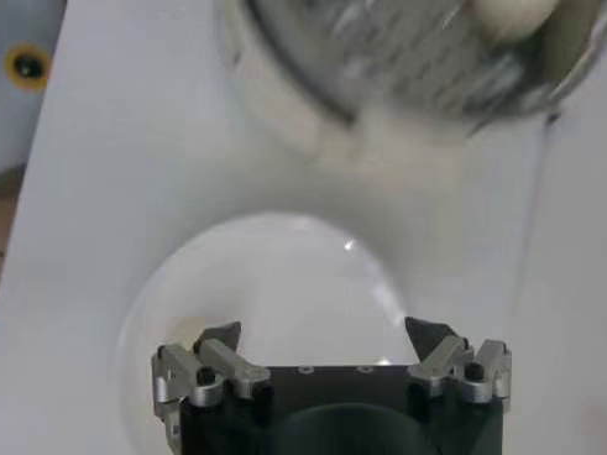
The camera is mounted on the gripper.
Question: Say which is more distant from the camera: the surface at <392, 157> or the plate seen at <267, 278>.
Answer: The plate seen at <267, 278> is further away.

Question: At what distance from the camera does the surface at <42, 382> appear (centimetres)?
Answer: It's roughly 37.2 cm from the lens.

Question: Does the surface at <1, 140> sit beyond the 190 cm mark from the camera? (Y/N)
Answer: N

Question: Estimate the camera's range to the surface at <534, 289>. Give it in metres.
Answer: It's about 0.551 m away.

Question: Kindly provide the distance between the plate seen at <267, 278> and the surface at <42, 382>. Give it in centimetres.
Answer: roughly 23.0 cm

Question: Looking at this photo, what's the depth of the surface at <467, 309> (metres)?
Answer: The surface at <467, 309> sits about 0.519 m away.

